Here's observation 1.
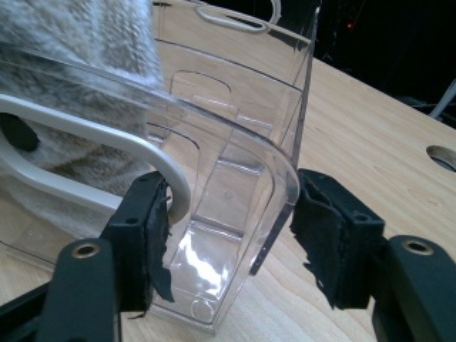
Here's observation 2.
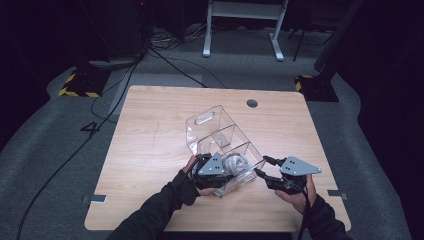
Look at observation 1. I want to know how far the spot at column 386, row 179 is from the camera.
roughly 329 millimeters
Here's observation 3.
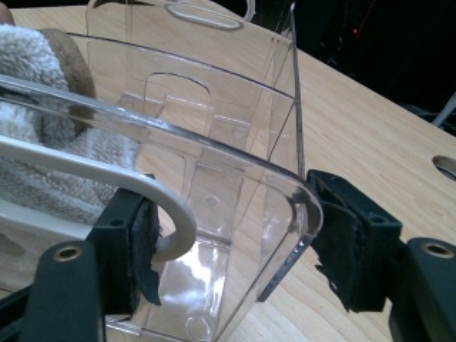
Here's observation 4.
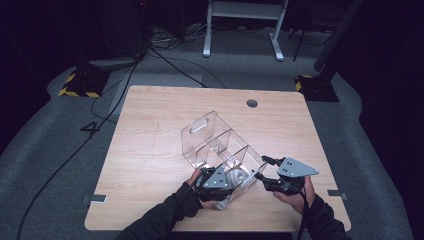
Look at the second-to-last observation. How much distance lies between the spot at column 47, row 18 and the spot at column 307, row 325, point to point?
roughly 498 millimeters
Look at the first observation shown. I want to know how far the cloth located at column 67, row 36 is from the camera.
roughly 113 millimeters
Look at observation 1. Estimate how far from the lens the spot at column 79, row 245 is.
roughly 65 millimeters
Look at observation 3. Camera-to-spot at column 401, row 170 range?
roughly 355 millimeters
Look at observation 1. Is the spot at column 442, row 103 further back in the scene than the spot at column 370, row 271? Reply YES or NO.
YES
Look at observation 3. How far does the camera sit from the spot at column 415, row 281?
roughly 64 millimeters
